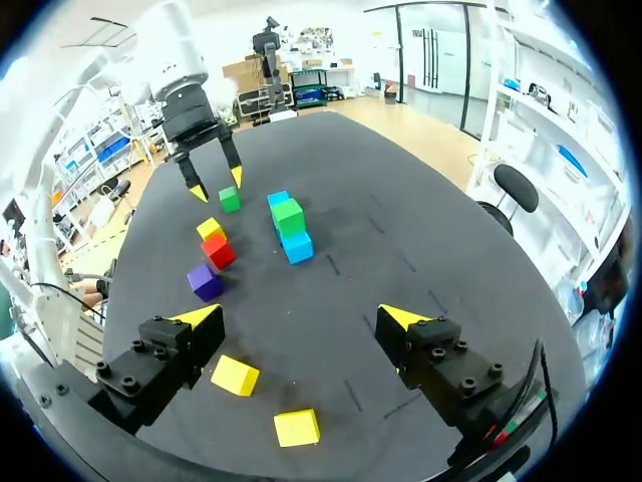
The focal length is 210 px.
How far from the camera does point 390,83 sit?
10.989 ft

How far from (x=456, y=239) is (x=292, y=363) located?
0.878ft

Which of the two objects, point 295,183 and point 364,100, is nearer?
point 295,183

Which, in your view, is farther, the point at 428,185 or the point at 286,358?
the point at 428,185

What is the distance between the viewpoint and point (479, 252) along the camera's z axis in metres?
0.23

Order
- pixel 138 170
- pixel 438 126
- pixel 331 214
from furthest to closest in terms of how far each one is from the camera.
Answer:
pixel 138 170 → pixel 438 126 → pixel 331 214

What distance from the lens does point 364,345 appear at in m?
0.18

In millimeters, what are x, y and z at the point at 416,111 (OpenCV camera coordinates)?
(1983, -2209, 3008)

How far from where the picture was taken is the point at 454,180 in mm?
1572

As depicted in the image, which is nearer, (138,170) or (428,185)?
(428,185)

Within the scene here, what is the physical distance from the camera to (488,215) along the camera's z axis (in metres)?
0.27

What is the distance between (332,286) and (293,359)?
9.2 cm

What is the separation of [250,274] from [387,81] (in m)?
5.04

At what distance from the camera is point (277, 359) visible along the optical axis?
180 millimetres

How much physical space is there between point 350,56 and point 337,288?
495.0 centimetres

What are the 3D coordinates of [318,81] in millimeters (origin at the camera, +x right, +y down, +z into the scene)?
(222, -3021, 3431)

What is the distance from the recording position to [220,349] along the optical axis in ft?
0.62

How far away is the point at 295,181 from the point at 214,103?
381.5cm

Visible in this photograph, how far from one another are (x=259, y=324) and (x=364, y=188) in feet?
0.88

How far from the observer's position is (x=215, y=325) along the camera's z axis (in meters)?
0.09

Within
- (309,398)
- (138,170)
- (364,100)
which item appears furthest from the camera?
(364,100)

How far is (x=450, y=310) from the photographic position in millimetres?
187

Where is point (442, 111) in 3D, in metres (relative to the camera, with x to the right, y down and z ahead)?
(2.312, -2.080, 2.625)
